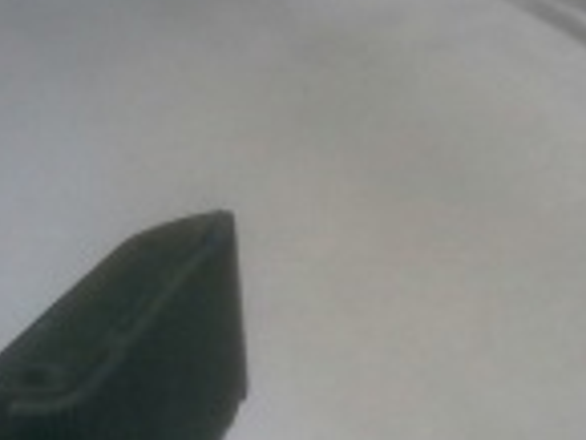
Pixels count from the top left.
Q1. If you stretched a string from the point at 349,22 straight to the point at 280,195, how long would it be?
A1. 8.2 centimetres

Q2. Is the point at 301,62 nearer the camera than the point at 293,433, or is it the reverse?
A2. The point at 293,433 is the nearer one.

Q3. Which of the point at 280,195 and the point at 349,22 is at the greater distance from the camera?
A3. That would be the point at 349,22.

